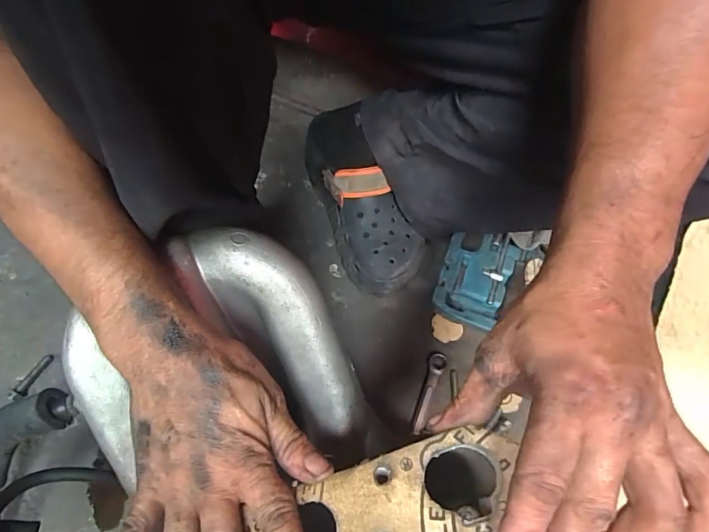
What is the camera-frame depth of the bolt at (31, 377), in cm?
49.3
